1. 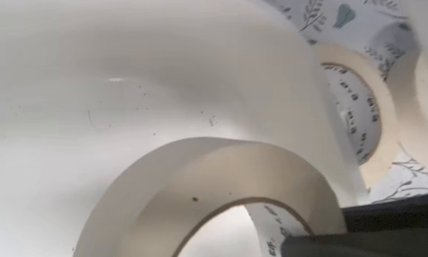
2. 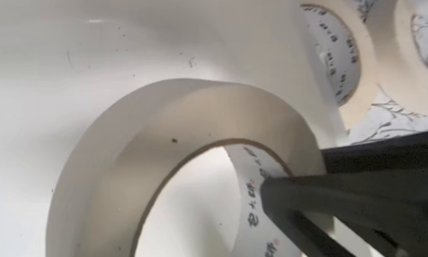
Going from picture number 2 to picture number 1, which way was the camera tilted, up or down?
up

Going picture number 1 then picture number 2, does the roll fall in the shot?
no

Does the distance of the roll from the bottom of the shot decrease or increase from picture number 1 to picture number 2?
increase

